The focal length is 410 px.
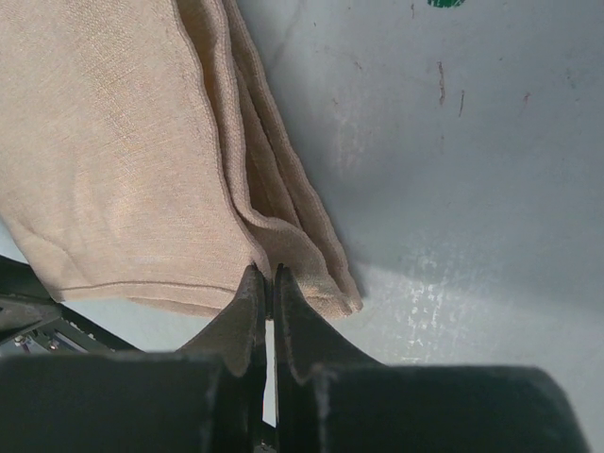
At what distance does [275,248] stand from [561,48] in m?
0.097

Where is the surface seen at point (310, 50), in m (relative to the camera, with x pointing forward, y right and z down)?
(0.109, 0.002, -0.047)

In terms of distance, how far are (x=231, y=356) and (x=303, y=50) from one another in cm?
8.2

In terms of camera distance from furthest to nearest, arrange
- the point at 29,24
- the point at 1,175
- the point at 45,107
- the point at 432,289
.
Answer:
the point at 1,175
the point at 45,107
the point at 29,24
the point at 432,289

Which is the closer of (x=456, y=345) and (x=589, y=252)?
(x=589, y=252)

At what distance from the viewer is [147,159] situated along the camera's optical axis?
6.52 inches

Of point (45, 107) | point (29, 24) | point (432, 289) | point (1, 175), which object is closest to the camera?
point (432, 289)

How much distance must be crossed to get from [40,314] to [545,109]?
31.3cm

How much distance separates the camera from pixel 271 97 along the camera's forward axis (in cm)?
12.3

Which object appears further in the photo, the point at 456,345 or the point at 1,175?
the point at 1,175

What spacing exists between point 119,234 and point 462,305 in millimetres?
168

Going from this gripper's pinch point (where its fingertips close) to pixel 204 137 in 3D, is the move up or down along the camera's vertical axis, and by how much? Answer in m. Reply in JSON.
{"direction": "up", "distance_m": 0.048}

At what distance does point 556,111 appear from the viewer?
0.090 meters

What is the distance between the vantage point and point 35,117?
7.57 inches

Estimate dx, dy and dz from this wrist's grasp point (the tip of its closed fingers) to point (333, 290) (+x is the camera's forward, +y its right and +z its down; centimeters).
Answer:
(0.1, 2.3, 0.6)

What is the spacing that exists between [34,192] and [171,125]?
143 mm

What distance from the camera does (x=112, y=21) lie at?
134mm

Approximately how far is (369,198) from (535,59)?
0.055m

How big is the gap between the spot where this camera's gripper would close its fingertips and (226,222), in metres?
0.029

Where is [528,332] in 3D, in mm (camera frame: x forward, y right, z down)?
(125, 67, 32)

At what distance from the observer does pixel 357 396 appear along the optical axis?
31mm

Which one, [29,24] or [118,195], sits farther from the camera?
[118,195]

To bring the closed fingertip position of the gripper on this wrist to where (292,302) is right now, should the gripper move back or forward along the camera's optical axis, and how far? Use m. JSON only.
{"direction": "back", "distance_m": 0.043}

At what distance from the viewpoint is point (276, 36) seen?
11.1 cm

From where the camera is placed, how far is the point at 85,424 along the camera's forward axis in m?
0.029

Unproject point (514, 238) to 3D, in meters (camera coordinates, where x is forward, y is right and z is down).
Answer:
(0.110, 0.056, 0.003)

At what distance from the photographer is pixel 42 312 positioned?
0.275 m
